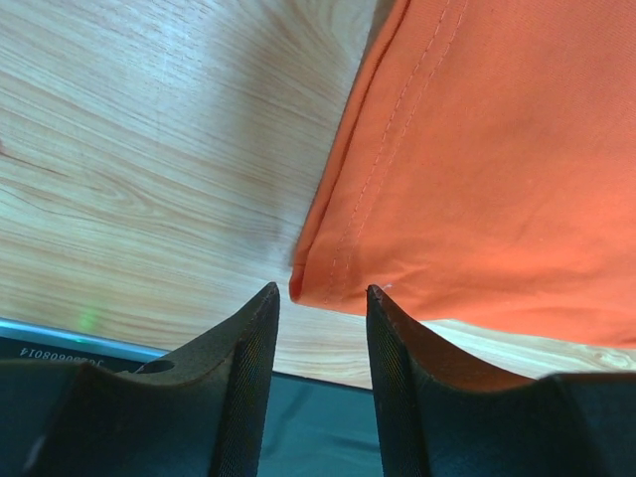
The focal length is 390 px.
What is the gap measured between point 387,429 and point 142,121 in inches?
4.53

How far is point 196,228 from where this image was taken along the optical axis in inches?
5.85

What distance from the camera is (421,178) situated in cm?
14.3

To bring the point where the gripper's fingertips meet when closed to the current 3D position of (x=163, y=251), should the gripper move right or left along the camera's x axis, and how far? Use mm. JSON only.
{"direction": "left", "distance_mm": 63}

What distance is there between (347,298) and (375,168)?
0.203ft

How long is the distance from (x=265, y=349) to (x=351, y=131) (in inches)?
2.95

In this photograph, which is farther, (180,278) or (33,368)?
(180,278)

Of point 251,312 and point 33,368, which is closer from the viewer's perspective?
point 33,368

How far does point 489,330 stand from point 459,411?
0.177 metres

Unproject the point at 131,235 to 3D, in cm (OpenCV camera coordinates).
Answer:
(-7.4, -0.2, 14.8)

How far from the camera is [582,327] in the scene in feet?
0.689

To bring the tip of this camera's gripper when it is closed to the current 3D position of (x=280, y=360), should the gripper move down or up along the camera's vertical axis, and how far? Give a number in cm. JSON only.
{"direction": "down", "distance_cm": 4.3}

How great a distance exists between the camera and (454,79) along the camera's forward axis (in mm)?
122

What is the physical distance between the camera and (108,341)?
18.4cm

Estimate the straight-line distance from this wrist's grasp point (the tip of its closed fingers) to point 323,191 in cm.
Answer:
3.9

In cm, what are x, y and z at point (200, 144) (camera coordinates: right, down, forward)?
(-4.1, -3.2, 12.8)

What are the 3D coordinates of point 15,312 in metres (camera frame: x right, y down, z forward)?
(-0.135, 0.031, 0.167)

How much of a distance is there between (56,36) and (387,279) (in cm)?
14.1

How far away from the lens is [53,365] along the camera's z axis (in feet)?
0.110

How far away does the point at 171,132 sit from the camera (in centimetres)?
12.5

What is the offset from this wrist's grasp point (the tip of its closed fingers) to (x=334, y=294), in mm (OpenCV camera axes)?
(5, 3, 21)

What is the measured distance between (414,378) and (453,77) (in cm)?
9.6

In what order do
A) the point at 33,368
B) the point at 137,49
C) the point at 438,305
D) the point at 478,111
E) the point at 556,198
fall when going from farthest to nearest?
1. the point at 438,305
2. the point at 556,198
3. the point at 478,111
4. the point at 137,49
5. the point at 33,368

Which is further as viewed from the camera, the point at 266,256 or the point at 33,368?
the point at 266,256

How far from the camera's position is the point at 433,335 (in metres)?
0.096

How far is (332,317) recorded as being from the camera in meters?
0.189

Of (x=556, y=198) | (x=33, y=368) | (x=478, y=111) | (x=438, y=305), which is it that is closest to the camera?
(x=33, y=368)
